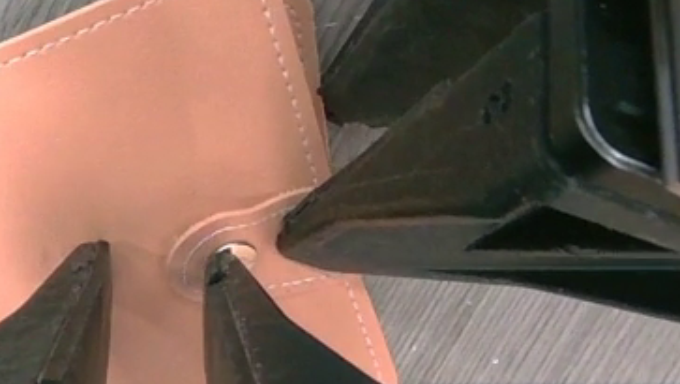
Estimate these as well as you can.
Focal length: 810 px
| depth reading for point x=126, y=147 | 5.3 inches. |
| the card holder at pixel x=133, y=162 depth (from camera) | 5.4 inches. |
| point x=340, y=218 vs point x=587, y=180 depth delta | 1.8 inches. |
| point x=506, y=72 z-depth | 3.8 inches. |
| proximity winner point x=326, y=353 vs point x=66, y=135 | Point x=326, y=353. |
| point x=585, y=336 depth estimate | 9.3 inches. |
